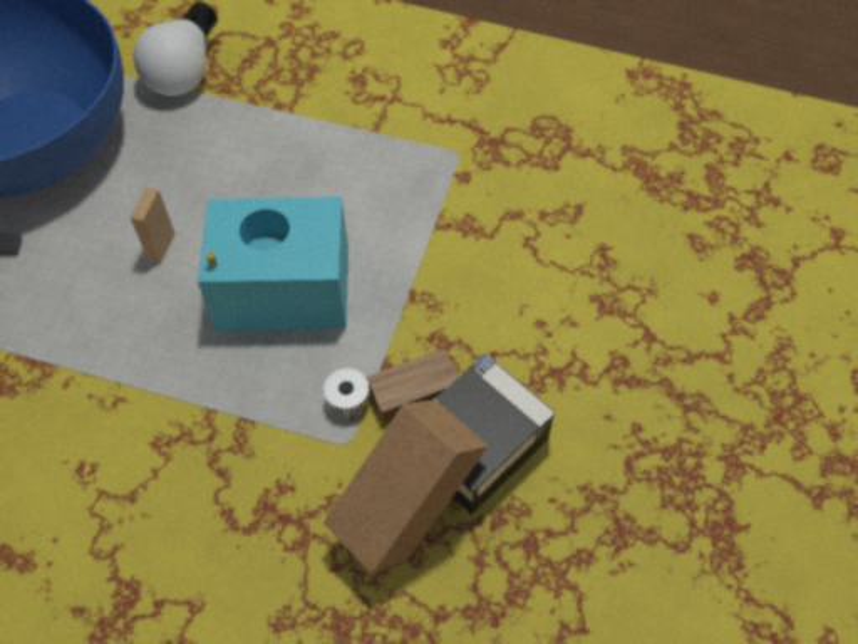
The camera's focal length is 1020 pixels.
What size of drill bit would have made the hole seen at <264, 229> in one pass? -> 4 centimeters.
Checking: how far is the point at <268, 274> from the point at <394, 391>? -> 12 centimeters.
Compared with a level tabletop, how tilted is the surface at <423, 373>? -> 0°.
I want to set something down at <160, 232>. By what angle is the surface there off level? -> 90°.
